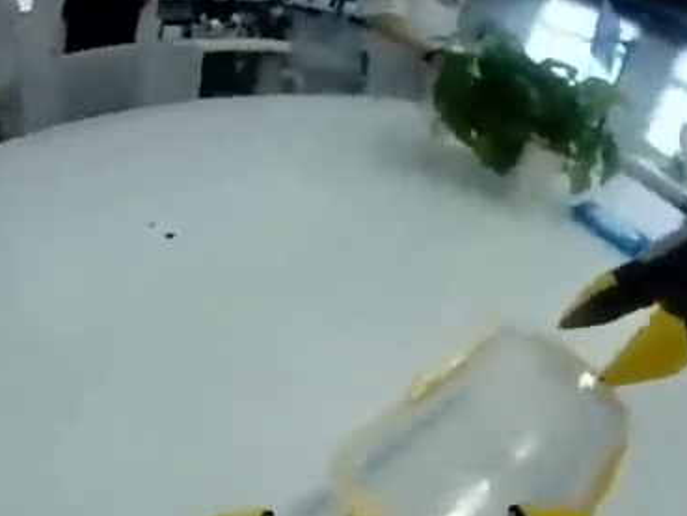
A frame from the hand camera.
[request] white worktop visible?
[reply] Yep
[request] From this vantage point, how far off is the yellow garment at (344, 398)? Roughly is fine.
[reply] Not in view
